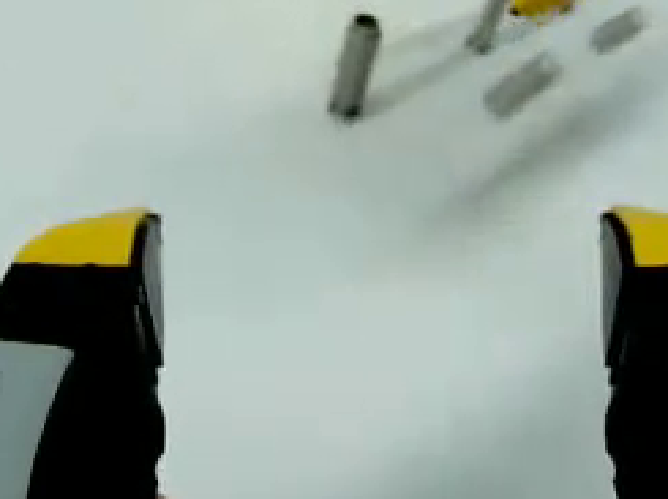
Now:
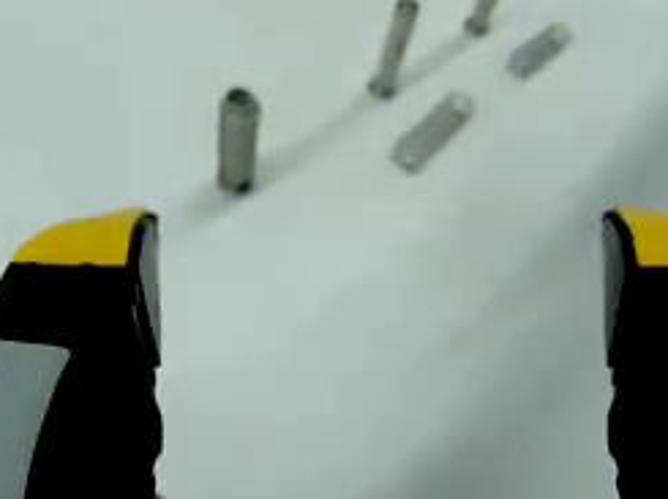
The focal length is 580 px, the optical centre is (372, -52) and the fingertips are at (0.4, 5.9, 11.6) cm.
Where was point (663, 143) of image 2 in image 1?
out of view
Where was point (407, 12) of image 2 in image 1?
out of view
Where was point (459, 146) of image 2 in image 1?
[545, 105]
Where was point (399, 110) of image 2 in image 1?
[495, 62]
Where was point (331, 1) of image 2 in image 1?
out of view
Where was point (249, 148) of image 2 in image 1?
[363, 75]
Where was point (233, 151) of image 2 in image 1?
[349, 75]
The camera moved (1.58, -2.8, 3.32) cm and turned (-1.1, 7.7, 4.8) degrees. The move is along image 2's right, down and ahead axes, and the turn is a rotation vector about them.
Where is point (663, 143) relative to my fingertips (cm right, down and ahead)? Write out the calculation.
In image 1: out of view, so can't triangulate
Estimated depth ≈ 29.5 cm
Right of the camera ≈ 17.1 cm
Down from the camera ≈ 11.4 cm
From the fingertips = (right, down, depth) − fingertips = (17.1, 11.4, 29.5) − (0.4, 5.9, 11.6) = (16.7, 5.5, 17.9) cm
Between the fingers? no
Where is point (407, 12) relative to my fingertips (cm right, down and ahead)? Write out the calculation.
In image 1: out of view, so can't triangulate
Estimated depth ≈ 26.4 cm
Right of the camera = (x − centre x) × depth ÷ focal length = (407 − 372) × 26.4 ÷ 580 = 1.6 cm
Down from the camera = (y − centre y) × depth ÷ focal length = (12 − (-52)) × 26.4 ÷ 580 = 2.9 cm
From the fingertips = (right, down, depth) − fingertips = (1.6, 2.9, 26.4) − (0.4, 5.9, 11.6) = (1.2, -3.0, 14.8) cm
Between the fingers? no
